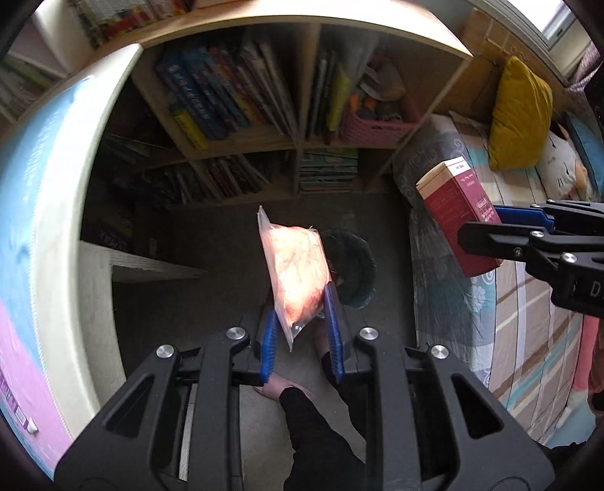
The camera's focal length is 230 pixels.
Quick one: depth of the spot at (303, 198)? (in cm)
Answer: 94.1 cm
Need depth of the spot at (394, 349) from the camera. (in cm)
Answer: 6.7 cm
Between the spot at (168, 316) and the spot at (248, 107), which is at greater depth?
Answer: the spot at (168, 316)
Tell me if the spot at (220, 193) is nearer to the camera than 60 cm.
Answer: no
Depth to the spot at (370, 63), please. (in cm)
Answer: 51.7 cm
